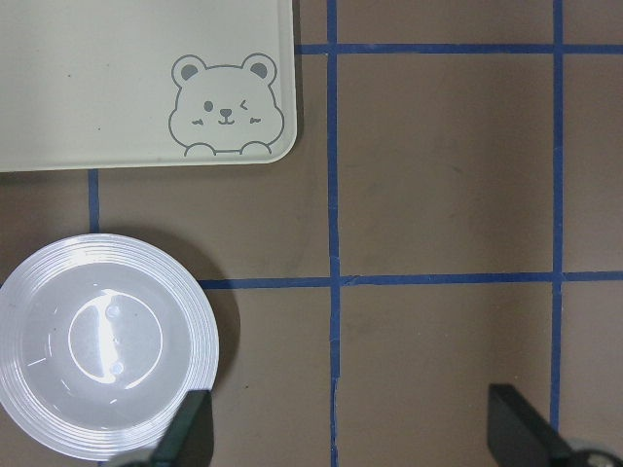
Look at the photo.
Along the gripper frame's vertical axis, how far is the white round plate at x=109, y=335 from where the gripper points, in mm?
80 down
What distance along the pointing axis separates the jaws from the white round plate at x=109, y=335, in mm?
295
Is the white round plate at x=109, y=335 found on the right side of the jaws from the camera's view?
No
